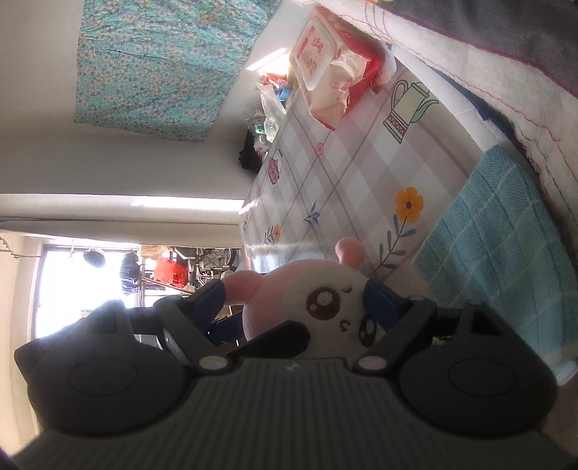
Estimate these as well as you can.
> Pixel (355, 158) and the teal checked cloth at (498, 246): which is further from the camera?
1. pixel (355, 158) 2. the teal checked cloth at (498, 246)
1
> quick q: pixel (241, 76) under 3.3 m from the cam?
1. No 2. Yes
2
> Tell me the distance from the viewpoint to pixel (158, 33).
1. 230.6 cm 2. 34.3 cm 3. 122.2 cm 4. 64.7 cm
3
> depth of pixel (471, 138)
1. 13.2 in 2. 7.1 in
2
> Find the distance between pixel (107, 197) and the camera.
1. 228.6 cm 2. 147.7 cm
2
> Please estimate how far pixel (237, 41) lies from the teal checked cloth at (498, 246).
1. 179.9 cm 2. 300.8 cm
1
